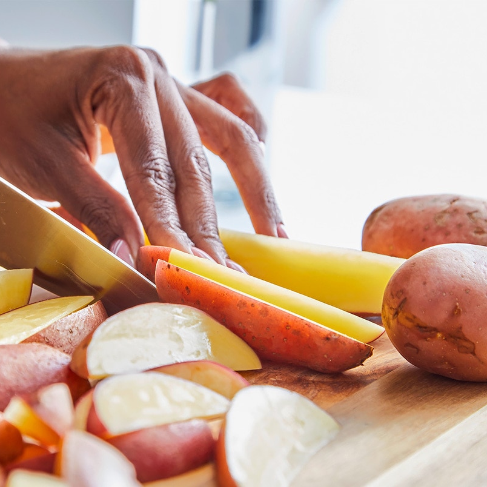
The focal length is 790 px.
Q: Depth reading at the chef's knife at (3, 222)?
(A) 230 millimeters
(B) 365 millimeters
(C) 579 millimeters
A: B
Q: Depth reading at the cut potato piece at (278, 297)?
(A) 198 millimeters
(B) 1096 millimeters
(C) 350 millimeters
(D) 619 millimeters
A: C
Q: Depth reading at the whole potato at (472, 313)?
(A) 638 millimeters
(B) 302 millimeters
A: B
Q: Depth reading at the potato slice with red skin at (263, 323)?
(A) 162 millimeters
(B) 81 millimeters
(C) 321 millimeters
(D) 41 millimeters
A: C
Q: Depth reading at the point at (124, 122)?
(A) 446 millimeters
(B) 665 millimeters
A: A
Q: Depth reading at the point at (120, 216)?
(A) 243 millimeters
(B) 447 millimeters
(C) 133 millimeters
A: B
